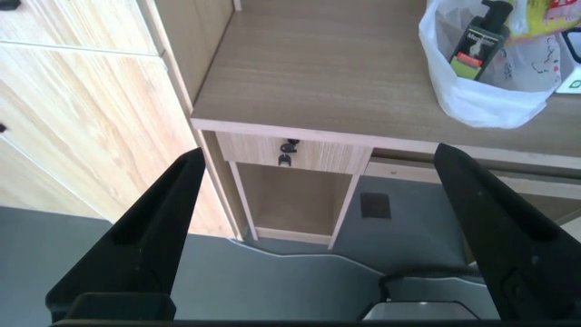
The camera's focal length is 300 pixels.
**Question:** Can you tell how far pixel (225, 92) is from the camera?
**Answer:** 19.8 inches

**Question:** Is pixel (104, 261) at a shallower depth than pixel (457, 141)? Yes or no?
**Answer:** Yes

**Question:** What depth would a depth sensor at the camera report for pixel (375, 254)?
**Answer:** 41.4 inches

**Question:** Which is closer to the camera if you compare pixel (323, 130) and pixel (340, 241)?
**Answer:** Pixel (323, 130)

